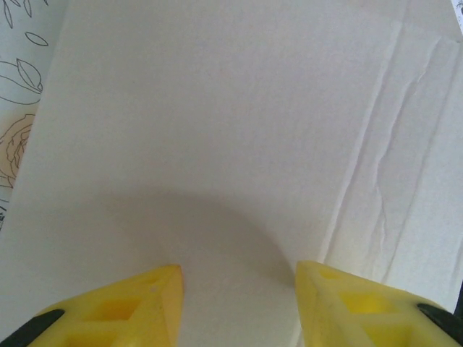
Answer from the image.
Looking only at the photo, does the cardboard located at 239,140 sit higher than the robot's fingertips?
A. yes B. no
A. yes
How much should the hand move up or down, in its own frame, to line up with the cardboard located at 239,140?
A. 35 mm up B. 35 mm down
A. 35 mm up
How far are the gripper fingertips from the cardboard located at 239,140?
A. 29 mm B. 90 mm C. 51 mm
C. 51 mm
